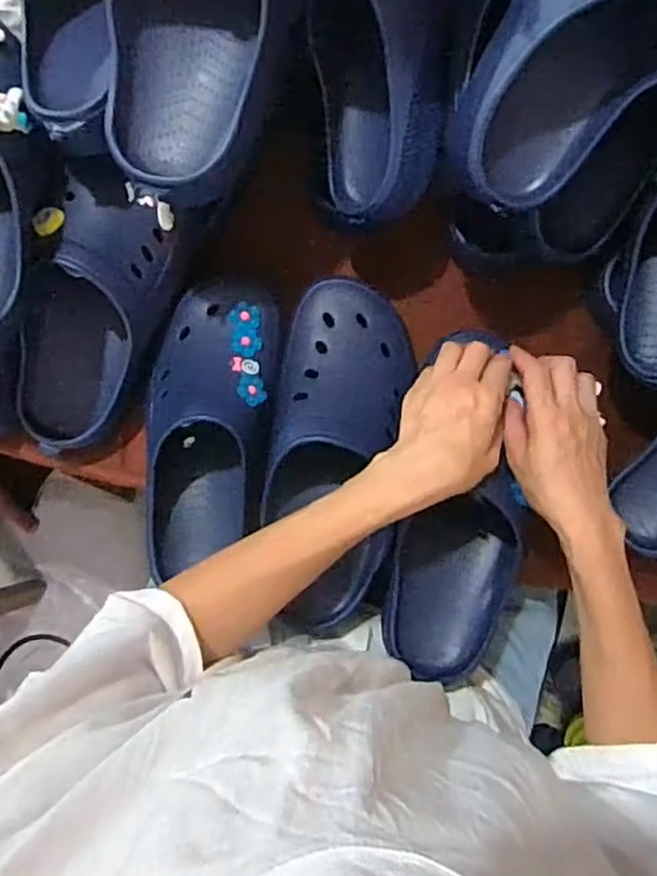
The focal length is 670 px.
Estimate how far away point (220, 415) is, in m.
0.508
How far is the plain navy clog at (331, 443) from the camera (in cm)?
56.2
